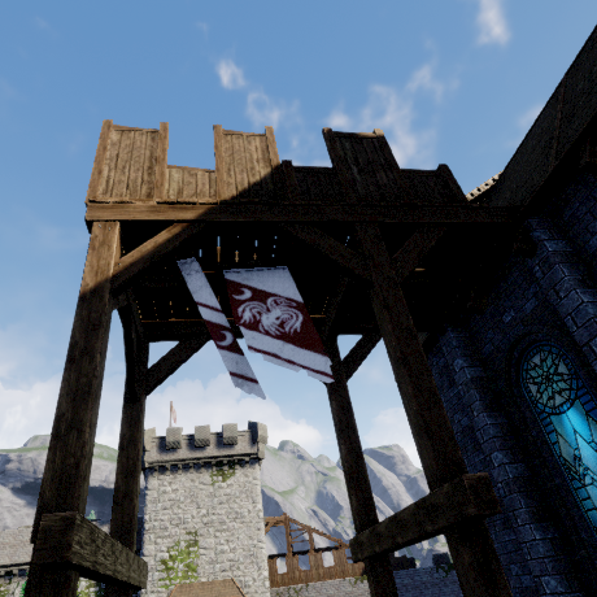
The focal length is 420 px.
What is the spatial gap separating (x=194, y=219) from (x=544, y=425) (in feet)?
22.0

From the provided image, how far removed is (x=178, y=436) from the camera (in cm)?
3614

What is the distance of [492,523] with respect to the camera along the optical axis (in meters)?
8.43

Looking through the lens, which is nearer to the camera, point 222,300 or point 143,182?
point 143,182

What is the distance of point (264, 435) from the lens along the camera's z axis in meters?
38.0

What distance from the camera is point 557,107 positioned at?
8.10 m

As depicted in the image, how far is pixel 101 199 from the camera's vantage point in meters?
5.87

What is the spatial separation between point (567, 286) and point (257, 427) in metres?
34.8

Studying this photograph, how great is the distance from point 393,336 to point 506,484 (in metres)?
4.32

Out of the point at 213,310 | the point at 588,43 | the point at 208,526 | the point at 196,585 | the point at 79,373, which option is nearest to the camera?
the point at 79,373

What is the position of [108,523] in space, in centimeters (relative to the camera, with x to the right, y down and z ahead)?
(-1645, 1941, 3396)

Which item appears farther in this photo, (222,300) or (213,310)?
(222,300)

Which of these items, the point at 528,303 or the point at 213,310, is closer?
the point at 213,310

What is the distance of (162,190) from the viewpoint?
20.7 feet

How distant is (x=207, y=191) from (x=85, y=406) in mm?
3769

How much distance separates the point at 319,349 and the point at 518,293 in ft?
14.5

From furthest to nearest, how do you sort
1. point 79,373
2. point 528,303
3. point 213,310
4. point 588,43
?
point 588,43, point 528,303, point 213,310, point 79,373

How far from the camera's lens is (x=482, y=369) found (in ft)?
28.5

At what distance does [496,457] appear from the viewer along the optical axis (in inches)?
302

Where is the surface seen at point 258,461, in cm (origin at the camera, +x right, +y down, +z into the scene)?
(-378, 1516, 3772)

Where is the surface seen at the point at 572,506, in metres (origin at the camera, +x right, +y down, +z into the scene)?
(4.27, 3.27, 6.61)

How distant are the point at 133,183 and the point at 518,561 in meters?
9.50

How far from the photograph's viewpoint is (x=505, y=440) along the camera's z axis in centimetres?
778
